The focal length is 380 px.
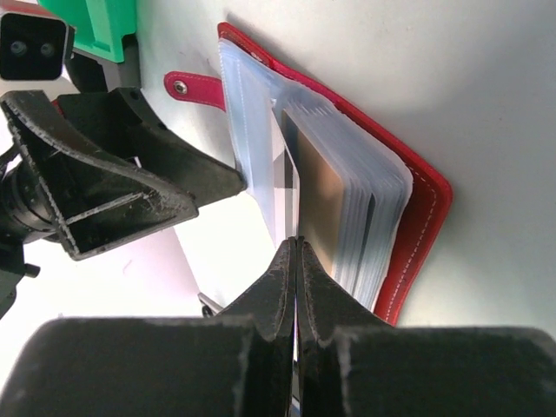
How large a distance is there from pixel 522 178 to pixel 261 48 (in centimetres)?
12.8

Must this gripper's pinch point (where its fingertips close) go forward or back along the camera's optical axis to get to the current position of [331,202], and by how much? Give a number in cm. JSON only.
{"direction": "back", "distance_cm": 2.5}

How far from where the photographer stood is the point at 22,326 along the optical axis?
0.731m

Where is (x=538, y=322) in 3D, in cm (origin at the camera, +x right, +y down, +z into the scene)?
(7.1, 3.1, 9.7)

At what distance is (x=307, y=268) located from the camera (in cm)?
11.0

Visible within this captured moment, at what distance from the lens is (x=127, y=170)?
0.210m

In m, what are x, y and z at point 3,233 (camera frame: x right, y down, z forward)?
(-0.207, 0.019, 0.294)

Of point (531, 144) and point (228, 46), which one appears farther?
point (228, 46)

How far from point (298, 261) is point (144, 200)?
12.9 centimetres

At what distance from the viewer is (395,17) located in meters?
0.105

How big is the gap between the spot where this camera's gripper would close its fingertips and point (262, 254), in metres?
0.161

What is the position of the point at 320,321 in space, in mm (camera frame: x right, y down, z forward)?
(8, 22, 74)

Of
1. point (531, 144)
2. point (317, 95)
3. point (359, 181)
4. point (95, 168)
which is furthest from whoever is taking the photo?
point (95, 168)

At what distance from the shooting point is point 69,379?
3.1cm

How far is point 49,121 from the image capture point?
217 millimetres

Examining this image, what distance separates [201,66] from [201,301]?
66.0 cm

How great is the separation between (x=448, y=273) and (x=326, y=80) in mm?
84

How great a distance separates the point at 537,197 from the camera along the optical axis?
0.086 m

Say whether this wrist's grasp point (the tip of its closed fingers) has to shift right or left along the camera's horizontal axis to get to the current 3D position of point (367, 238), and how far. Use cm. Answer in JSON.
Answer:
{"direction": "right", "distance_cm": 2.3}

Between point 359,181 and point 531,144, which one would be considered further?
point 359,181

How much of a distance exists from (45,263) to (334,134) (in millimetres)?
791

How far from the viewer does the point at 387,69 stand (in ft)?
0.374

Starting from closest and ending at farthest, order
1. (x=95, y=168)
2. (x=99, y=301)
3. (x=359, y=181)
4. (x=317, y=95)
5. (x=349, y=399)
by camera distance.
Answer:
(x=349, y=399), (x=359, y=181), (x=317, y=95), (x=95, y=168), (x=99, y=301)

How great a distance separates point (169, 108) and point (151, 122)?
0.150 meters

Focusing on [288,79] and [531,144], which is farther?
[288,79]

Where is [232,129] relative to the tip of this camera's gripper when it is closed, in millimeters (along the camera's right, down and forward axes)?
(-34, -64, 74)

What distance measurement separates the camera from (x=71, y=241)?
22.4cm
